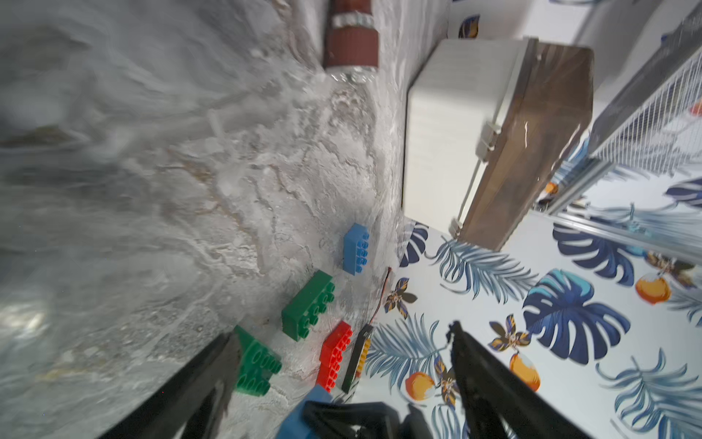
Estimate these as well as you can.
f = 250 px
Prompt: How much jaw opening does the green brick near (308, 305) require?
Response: approx. 3.1 centimetres

